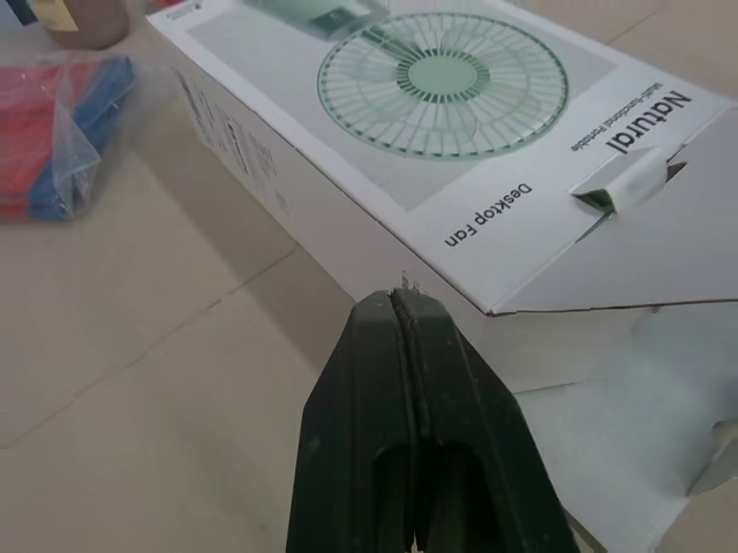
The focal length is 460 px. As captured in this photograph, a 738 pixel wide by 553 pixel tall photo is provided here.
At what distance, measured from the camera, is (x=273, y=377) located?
0.690 ft

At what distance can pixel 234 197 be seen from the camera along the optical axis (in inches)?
10.98

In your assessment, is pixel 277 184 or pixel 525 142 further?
pixel 277 184

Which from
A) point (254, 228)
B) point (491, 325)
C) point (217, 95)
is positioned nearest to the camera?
point (491, 325)

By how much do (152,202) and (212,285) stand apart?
0.084m

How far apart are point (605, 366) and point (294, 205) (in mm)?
161

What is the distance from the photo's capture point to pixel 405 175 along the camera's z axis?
0.165 m

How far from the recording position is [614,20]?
0.404m

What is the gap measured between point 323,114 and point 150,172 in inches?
6.67

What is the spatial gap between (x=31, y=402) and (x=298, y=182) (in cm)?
15.8

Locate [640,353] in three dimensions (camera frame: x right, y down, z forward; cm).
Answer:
(12.4, 3.2, 20.9)

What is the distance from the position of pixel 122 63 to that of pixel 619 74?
1.033 feet

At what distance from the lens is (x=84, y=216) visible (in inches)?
11.02

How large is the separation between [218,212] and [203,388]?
0.111m

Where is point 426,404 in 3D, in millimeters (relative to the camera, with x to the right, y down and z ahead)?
(7, 16, 61)

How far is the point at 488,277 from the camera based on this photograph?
0.457ft

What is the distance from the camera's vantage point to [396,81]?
19.9cm

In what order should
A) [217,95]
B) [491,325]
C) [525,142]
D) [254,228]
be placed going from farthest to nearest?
[254,228] > [217,95] > [525,142] > [491,325]

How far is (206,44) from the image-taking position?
0.221 meters

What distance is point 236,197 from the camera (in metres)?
0.279

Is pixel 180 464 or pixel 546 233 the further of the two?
pixel 180 464

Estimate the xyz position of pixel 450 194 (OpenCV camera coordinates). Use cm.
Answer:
(2.8, -3.1, 16.0)

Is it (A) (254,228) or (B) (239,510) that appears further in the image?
(A) (254,228)
